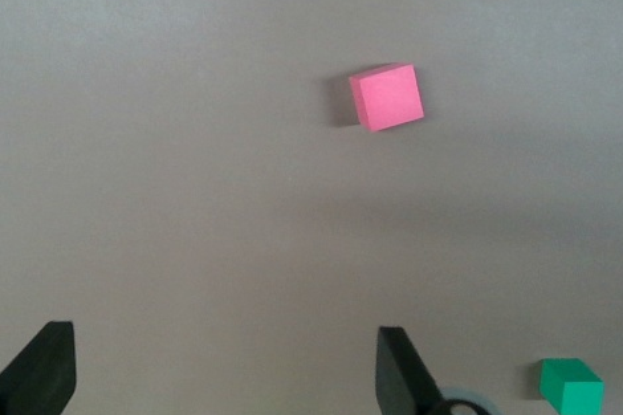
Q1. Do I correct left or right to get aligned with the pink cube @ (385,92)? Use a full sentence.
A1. Relative to the end effector, the pink cube @ (385,92) falls on the right.

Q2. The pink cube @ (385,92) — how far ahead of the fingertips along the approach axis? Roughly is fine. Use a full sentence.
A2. Looking down the gripper's axis, the fingertips are behind the pink cube @ (385,92) by 40 cm.

